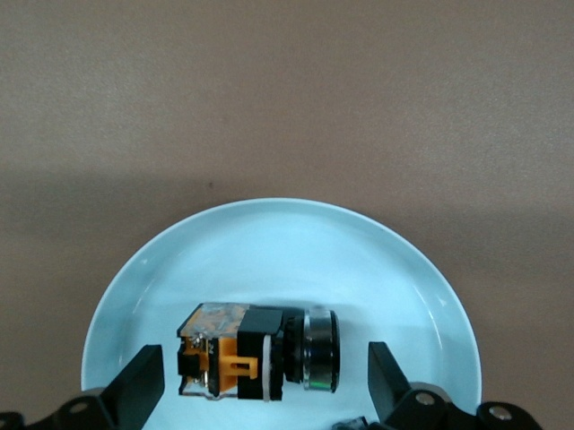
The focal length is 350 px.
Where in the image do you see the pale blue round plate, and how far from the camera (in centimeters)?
(279,242), 16.8 centimeters

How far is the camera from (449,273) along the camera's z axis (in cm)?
17.3

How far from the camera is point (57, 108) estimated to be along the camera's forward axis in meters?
0.167

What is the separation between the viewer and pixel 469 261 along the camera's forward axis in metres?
0.171

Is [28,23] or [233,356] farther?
[28,23]

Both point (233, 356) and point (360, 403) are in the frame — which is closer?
point (233, 356)

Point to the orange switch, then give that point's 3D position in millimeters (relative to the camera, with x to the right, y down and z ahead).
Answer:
(256,351), at (-14, 53, 139)

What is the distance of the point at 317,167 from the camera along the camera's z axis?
168 millimetres

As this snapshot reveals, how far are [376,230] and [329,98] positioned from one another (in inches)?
2.58

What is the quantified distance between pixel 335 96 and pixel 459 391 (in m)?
0.152

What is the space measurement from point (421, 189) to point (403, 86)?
49 mm

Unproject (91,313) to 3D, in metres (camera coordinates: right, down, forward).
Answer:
(-0.105, 0.050, 0.182)

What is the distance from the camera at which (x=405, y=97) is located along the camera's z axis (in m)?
0.162

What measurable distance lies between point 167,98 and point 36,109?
0.214ft

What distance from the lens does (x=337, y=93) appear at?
162mm

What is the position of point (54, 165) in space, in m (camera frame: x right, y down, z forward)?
(-0.117, -0.027, 0.171)

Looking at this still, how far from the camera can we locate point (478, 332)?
0.579ft

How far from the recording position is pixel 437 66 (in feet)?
0.523
